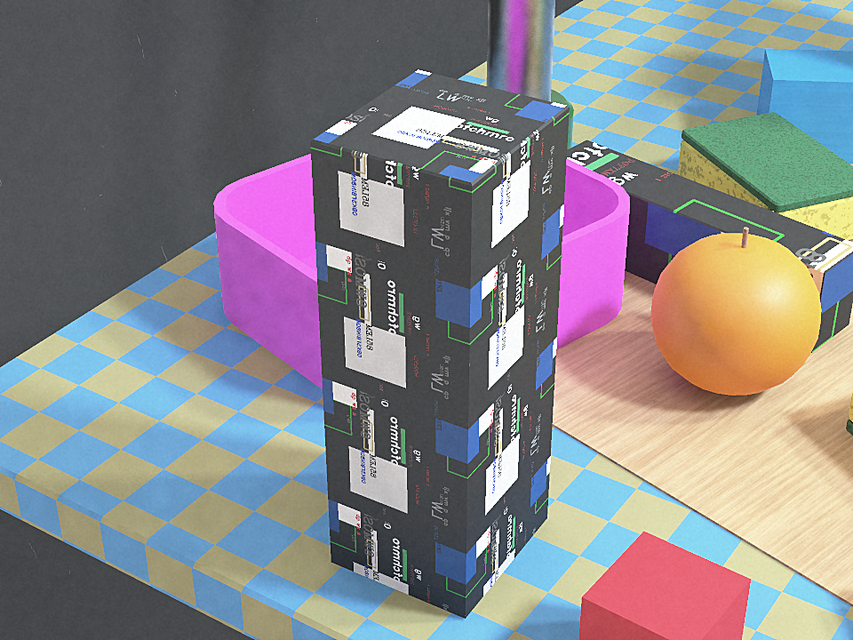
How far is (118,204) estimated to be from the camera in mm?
1010

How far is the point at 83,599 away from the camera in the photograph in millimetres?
1110

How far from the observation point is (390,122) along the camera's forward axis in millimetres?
540

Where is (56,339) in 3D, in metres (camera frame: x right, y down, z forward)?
(-0.194, 0.010, 0.782)

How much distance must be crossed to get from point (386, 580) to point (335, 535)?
0.093 ft

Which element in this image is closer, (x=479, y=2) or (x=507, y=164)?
(x=507, y=164)

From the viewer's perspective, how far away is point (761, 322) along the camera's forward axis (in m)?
0.69

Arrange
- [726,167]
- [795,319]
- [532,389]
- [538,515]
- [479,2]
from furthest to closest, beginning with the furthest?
[479,2] → [726,167] → [795,319] → [538,515] → [532,389]

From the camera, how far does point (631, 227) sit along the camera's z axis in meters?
0.82

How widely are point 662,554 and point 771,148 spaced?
0.38 meters

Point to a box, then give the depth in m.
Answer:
[439, 331], 0.539 m

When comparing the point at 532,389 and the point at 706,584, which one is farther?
the point at 532,389

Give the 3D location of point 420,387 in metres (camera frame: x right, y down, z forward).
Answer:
(-0.002, 0.025, 0.557)

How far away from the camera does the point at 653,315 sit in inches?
28.61

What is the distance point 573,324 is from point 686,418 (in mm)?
84

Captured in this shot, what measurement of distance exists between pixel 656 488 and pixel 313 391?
0.18 metres

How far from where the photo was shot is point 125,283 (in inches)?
40.98

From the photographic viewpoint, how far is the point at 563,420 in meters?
0.72
